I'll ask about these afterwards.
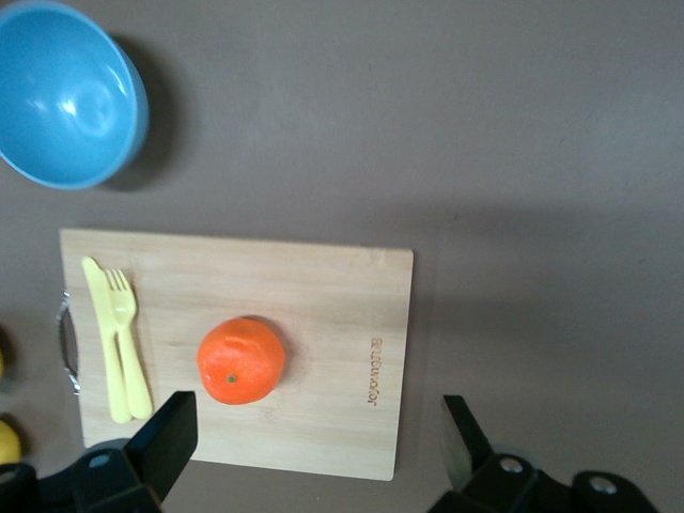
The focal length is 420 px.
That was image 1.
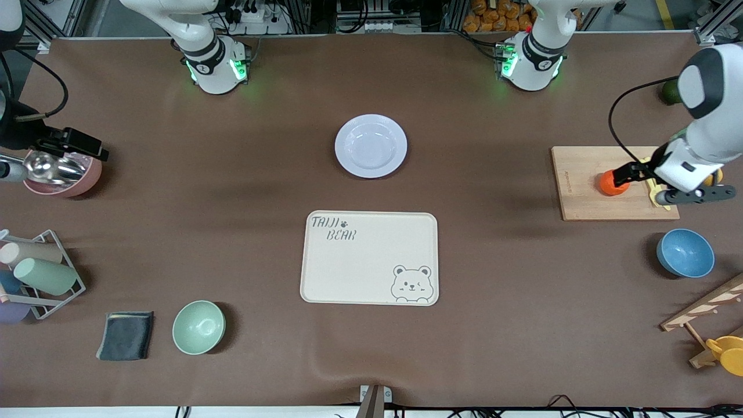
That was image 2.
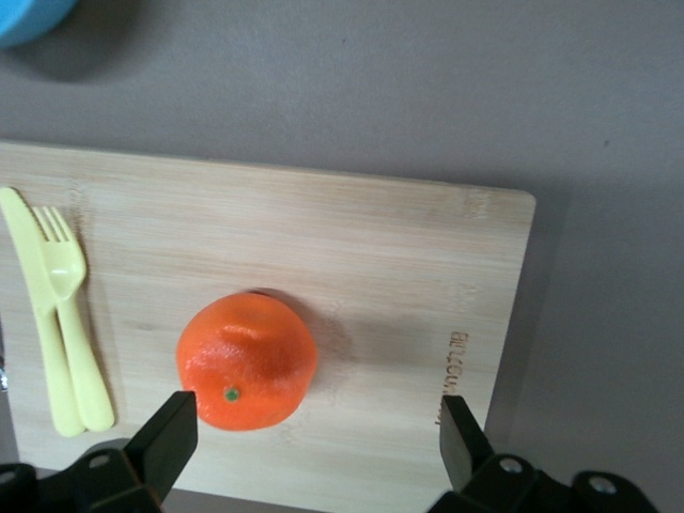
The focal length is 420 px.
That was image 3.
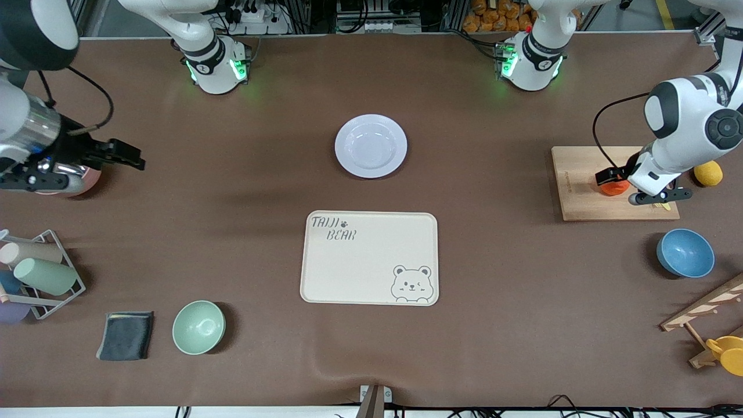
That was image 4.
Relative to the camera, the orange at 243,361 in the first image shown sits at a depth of 34.0 cm.
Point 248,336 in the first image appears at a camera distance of 34.7 cm.
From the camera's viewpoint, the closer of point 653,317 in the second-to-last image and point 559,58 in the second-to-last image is point 559,58 in the second-to-last image.
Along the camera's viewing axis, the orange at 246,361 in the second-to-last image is 20.2 cm out.
